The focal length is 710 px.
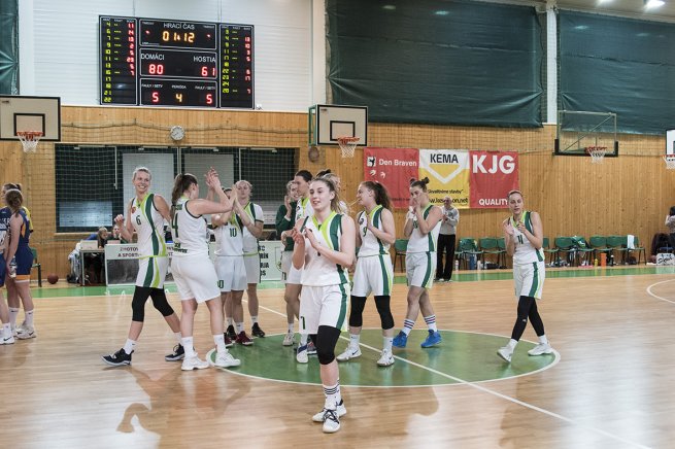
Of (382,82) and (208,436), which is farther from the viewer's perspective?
(382,82)

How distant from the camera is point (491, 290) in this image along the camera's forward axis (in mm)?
14031

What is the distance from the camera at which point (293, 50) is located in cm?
1825

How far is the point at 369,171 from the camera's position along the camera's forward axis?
18.6 meters

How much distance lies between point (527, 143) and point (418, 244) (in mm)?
13509

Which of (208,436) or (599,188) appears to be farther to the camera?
(599,188)

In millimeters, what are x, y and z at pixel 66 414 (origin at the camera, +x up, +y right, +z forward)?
(-1481, -2110, 5504)

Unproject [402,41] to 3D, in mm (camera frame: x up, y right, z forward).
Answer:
(4937, 1752, 19078)

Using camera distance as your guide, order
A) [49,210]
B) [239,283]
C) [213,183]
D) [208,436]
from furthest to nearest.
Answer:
[49,210], [239,283], [213,183], [208,436]

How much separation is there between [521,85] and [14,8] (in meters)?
13.3

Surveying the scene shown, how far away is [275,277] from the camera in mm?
16062

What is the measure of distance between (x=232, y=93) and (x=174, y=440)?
13.1 meters

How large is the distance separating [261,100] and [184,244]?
11.6 m

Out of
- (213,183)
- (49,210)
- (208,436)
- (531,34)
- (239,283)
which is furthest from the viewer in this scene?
(531,34)

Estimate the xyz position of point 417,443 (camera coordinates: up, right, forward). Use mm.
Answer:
(-1466, 538, 4730)

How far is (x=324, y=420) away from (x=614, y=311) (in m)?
7.47

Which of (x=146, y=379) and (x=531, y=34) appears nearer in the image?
(x=146, y=379)

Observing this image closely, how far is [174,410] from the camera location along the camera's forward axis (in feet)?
18.2

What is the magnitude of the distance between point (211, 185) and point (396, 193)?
42.1 ft

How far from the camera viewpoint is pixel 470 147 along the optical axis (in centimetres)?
1984

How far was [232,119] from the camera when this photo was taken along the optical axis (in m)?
17.4

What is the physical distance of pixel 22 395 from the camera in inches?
239

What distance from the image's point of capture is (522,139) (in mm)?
20406
